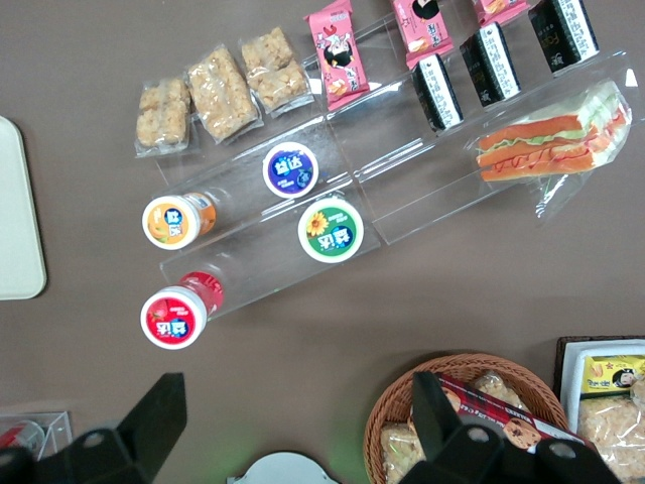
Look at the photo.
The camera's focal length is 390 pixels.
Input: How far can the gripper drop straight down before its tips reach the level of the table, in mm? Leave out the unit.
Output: 412
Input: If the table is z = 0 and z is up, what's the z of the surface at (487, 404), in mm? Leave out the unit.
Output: 79
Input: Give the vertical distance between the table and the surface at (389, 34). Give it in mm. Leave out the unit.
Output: 0
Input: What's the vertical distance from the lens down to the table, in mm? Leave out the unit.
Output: 555
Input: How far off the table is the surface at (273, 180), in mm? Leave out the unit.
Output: 168
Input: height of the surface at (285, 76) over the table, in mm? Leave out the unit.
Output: 55
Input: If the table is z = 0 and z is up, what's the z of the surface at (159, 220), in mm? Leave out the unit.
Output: 171
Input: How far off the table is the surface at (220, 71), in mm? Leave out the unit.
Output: 38
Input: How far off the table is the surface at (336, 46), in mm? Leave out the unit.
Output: 68
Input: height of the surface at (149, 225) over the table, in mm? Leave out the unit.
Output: 172
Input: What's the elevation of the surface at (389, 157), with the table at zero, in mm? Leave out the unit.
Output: 0
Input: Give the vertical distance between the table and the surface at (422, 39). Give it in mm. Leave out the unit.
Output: 67
